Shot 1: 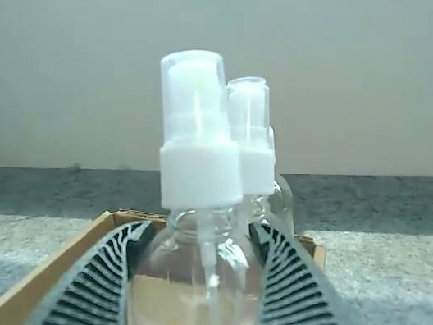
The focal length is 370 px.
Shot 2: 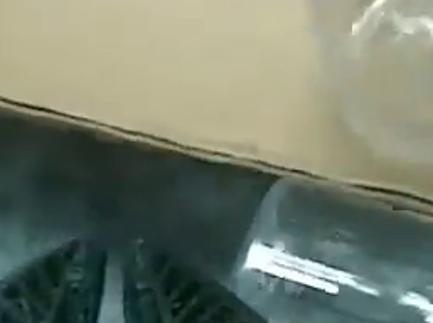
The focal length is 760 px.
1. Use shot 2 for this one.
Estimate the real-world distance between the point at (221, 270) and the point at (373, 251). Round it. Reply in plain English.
Around 0.03 metres, point to point.
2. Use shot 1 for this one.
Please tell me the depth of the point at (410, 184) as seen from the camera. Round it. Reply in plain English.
The camera is 0.37 metres from the point at (410, 184).
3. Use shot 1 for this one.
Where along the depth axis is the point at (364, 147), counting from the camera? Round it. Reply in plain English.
0.39 metres from the camera.
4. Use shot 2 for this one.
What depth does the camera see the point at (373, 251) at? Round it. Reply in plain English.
Roughly 0.15 metres from the viewpoint.
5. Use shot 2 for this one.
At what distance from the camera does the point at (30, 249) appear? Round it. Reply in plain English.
Approximately 0.16 metres.
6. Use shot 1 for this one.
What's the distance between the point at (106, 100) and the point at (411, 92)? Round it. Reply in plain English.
About 0.32 metres apart.
